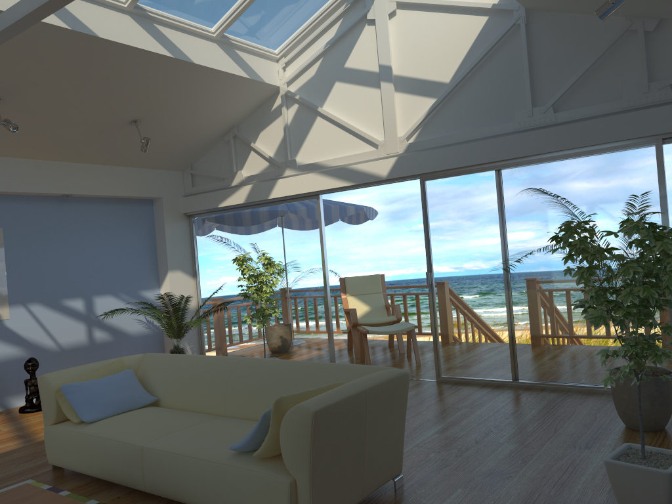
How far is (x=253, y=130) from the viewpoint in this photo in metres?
6.95

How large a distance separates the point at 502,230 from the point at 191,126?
3712 mm

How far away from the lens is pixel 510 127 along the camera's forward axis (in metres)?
5.06

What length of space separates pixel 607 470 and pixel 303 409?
1468 millimetres

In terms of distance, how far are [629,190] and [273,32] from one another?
151 inches

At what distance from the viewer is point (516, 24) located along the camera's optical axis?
504 cm

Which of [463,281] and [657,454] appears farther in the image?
[463,281]

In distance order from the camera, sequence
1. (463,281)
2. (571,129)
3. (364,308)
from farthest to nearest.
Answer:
(364,308) → (463,281) → (571,129)

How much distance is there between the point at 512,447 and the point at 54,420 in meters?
2.99

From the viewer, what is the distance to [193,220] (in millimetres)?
7693

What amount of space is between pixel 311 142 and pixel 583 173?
2.90 meters

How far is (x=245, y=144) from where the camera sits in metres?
7.04

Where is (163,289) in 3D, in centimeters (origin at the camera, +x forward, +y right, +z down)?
(746, -221, 48)

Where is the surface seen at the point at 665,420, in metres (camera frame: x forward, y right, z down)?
(3.70, 2.10, 1.08)

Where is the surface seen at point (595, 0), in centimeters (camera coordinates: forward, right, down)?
(429, 191, -185)

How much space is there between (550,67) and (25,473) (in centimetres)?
503

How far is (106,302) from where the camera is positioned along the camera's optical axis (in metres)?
6.89

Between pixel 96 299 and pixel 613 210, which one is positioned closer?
pixel 613 210

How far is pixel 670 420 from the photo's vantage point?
154 inches

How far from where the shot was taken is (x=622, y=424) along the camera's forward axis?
12.9ft

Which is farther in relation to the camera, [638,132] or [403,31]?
[403,31]

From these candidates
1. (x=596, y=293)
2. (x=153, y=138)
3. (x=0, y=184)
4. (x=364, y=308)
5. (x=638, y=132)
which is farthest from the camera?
(x=364, y=308)

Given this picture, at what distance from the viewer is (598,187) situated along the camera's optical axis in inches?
184
